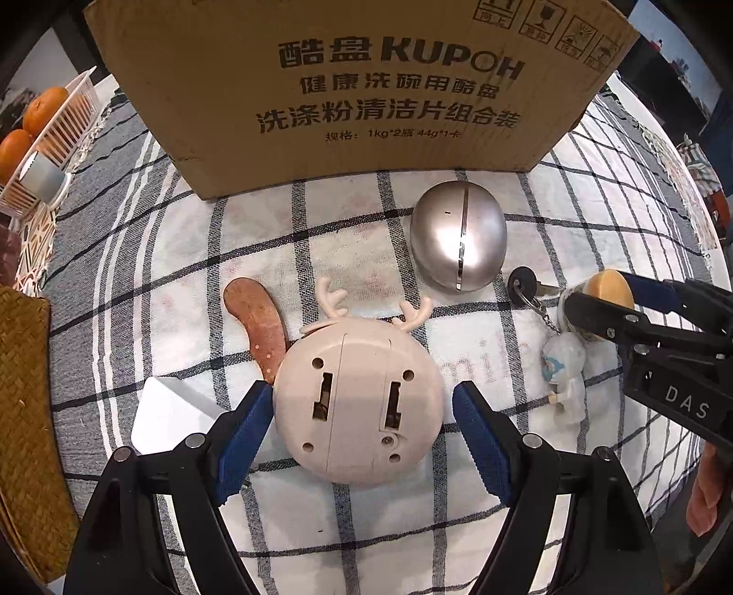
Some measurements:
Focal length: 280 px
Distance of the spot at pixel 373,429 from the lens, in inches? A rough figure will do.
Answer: It's 4 in away.
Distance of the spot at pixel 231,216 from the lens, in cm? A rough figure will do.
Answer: The depth is 15 cm.
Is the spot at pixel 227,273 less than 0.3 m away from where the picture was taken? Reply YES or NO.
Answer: YES
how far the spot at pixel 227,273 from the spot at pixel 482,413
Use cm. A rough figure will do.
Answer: I get 14 cm.
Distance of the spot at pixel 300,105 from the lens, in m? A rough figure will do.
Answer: Roughly 0.09 m.
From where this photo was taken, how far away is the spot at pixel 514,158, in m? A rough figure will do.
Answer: Close to 0.15 m.
